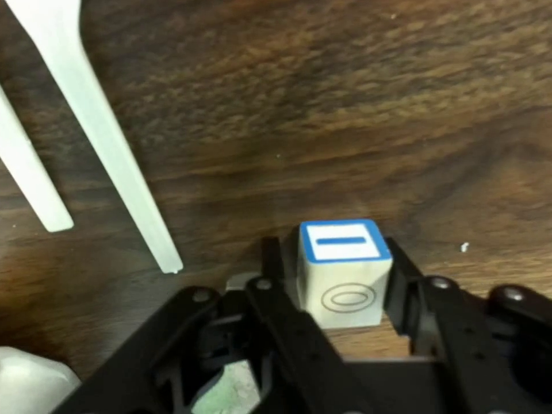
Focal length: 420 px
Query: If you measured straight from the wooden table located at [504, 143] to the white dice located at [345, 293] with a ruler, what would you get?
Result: about 80 millimeters
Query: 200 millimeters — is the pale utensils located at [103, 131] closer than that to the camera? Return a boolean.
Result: true
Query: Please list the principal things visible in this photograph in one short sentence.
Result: The photograph shows a black gripper, a whitish cube with blue markings, two pale utensils, a white object at the lower left, a partly hidden green and white object, and a brown wood-grain surface.
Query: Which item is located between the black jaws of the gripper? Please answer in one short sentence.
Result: A small whitish cube with a blue-bordered face is located between the jaws.
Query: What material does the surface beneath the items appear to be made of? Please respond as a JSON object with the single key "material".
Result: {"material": "wood"}
